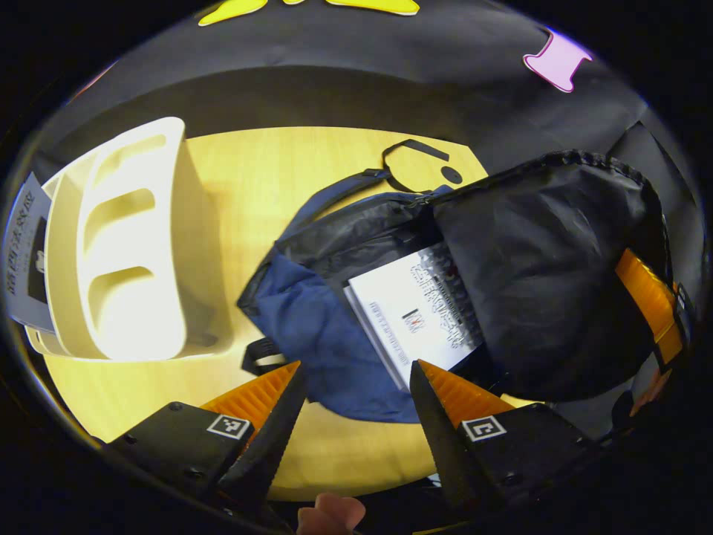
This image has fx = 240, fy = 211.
Between the wooden worktop seen at <243, 163> and the stiff white book seen at <417, 313>, the more distant from the lens is the wooden worktop.
Straight-line distance, the wooden worktop seen at <243, 163> to the surface at <301, 102>: 16.6 cm.
The segment joining the blue fabric schoolbag seen at <317, 334> and the stiff white book seen at <417, 313> has a length of 11.5 cm.
The surface at <306, 426> has a depth from the camera of 22.2 cm.
A straight line from the surface at <398, 284> to the surface at <381, 218> would be 9.2 cm long.
The camera is separated from the blue fabric schoolbag seen at <317, 334> by 24.0 cm.
The surface at <381, 218> has a depth from the camera of 27.5 cm.
